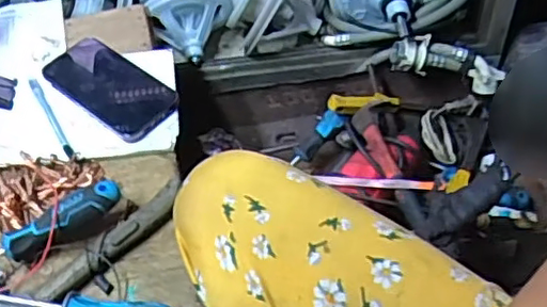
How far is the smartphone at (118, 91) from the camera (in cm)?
73.2
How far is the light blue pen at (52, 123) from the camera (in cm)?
72.6
